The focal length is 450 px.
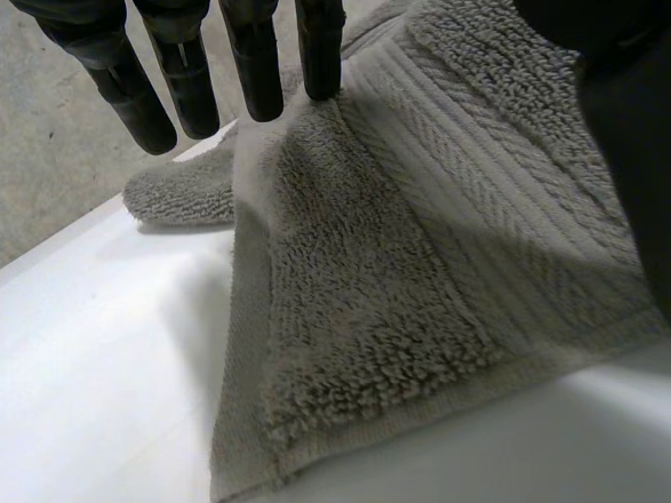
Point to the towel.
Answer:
(423, 268)

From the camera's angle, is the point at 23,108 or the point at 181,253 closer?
the point at 181,253

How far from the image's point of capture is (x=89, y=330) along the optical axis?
20.9cm

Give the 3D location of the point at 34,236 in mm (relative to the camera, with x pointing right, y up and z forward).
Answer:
(-375, 19, 552)

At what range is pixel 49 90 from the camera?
0.531 meters

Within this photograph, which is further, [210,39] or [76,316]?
[210,39]

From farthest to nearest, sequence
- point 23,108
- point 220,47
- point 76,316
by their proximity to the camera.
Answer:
point 220,47 → point 23,108 → point 76,316

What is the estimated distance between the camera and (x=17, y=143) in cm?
52.6

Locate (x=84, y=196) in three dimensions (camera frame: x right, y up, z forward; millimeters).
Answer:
(-324, 71, 572)

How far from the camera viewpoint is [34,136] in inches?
20.98

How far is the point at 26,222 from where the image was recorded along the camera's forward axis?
54.6 cm

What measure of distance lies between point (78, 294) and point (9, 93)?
0.398 meters

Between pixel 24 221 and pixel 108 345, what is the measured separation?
46.4 centimetres

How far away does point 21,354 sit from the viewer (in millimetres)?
226

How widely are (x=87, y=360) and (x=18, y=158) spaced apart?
466mm

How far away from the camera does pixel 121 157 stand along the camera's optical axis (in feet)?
1.918

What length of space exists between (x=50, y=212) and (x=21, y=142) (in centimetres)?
8.7

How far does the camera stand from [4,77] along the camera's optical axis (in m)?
0.507
